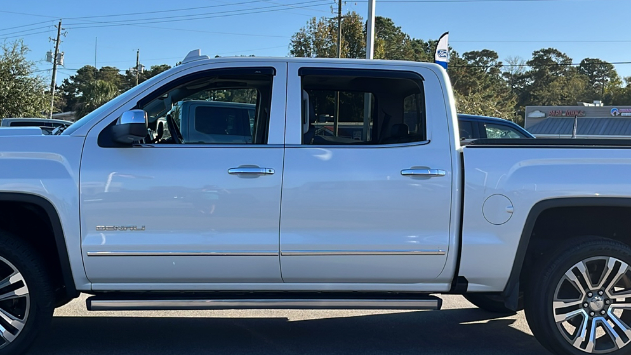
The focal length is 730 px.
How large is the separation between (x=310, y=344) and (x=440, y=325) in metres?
1.34

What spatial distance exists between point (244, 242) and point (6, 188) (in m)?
1.53

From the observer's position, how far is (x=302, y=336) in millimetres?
5682

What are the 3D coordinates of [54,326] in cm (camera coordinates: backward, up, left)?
(-577, -119, 209)

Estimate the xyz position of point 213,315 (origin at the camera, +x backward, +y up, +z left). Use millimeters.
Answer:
(-6379, -1209, 896)

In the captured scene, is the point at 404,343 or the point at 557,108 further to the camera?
the point at 557,108

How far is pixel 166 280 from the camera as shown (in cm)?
473

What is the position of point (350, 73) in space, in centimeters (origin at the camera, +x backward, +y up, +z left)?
(-510, 72, -24)

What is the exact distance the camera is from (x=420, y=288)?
488 cm

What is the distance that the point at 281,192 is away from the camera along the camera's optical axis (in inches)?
184

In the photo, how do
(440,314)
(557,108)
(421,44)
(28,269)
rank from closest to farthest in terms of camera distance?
(28,269) → (440,314) → (557,108) → (421,44)

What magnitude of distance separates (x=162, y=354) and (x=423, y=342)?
1966 millimetres

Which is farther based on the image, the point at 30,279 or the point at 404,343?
the point at 404,343

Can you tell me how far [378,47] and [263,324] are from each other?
32921 mm

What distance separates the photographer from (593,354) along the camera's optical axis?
16.2ft

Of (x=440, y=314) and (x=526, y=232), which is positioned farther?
(x=440, y=314)

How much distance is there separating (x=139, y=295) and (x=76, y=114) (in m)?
45.0

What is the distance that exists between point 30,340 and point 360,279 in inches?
85.0

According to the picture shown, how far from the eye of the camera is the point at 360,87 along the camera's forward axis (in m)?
5.29

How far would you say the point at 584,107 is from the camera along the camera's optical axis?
60030mm

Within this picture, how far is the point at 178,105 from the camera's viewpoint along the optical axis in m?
5.06

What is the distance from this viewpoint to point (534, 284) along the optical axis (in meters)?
4.96

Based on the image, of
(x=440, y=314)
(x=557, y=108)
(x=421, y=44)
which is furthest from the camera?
(x=421, y=44)
